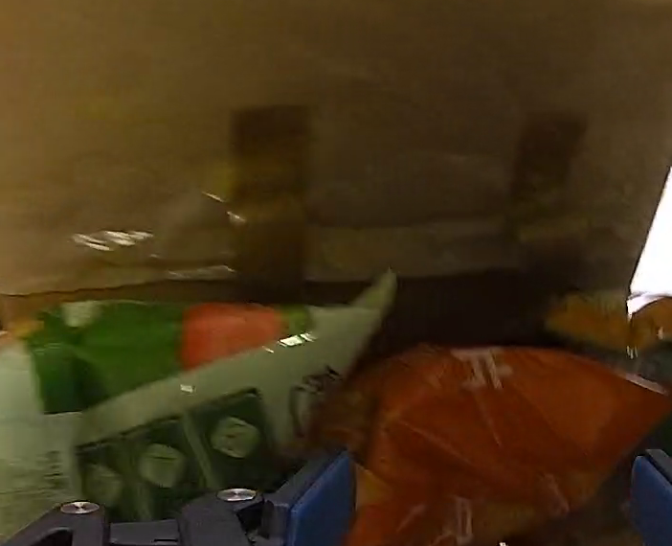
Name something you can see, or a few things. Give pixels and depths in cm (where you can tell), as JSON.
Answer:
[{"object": "box", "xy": [322, 96], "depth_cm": 23.5}, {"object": "pale green bag", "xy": [83, 410]}, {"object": "orange bag", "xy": [493, 441], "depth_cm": 18.7}]

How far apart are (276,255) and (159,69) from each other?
79 mm

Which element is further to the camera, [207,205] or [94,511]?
[207,205]

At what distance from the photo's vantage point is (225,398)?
0.561 feet

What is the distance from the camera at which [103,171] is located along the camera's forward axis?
0.233m

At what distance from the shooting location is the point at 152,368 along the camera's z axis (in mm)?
169

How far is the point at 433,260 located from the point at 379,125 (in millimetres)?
60

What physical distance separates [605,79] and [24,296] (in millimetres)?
234

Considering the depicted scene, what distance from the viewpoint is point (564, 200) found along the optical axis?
10.97 inches

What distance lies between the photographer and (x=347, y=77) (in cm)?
23.4

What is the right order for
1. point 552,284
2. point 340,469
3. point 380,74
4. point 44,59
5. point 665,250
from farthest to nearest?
point 665,250 > point 552,284 > point 380,74 > point 44,59 > point 340,469

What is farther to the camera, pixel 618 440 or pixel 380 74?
pixel 380 74

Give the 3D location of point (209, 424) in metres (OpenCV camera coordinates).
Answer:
(-0.032, 0.036, 0.170)

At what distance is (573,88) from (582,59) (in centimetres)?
1.2

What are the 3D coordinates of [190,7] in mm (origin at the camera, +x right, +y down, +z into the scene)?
(-48, -81, 210)

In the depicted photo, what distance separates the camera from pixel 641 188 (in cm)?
28.8

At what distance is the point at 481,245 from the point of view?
0.279 m

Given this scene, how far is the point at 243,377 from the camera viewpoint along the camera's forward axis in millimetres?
172
